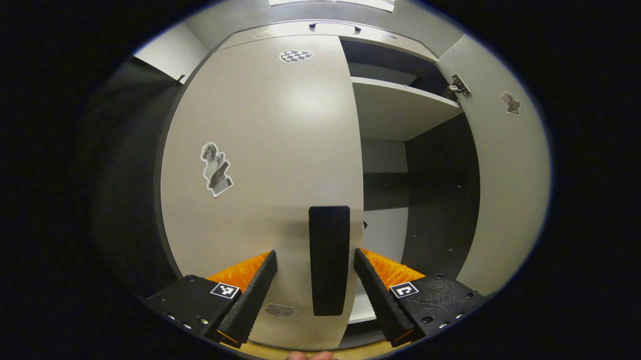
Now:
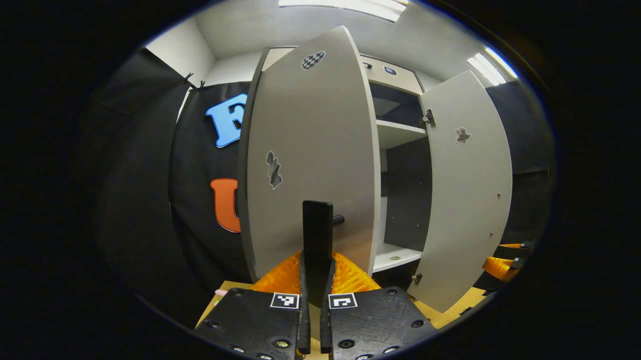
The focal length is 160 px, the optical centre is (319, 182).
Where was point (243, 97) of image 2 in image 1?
hidden
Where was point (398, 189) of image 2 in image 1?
[426, 195]
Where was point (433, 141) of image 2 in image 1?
[473, 118]
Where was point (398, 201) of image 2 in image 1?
[426, 212]
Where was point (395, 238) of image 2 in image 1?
[418, 262]
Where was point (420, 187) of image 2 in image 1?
[458, 191]
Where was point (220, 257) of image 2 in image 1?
hidden
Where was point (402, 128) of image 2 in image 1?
[424, 94]
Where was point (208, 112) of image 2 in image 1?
hidden
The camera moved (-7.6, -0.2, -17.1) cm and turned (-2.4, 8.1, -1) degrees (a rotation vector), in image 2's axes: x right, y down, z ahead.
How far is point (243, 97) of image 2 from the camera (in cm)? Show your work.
Same point in image 1: hidden, so can't triangulate
Estimated depth ≈ 74.5 cm
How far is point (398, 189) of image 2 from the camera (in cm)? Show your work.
Same point in image 1: (426, 195)
Lens distortion: too large to triangulate
Estimated depth ≈ 59.1 cm
